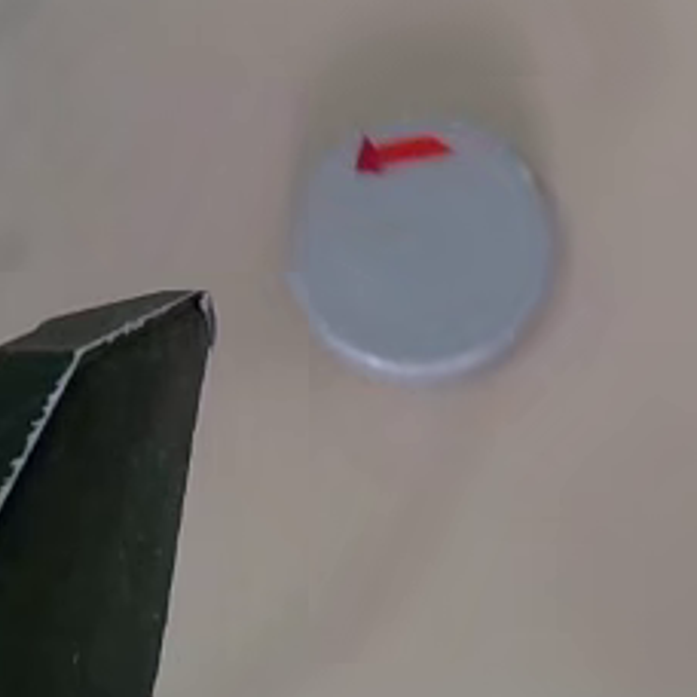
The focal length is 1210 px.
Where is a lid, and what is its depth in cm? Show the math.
Position in the image: (417, 243)
Edges: (288, 249), (557, 249)
Size in pixels = 557 - 288 = 269 px
Actual size ≈ 5.2 cm
Distance from the camera = focal length × actual size / size in pixels = 1210 × 5.2 / 269 = 23.4 cm
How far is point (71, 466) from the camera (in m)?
0.071
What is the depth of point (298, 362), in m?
0.225
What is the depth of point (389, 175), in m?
0.239
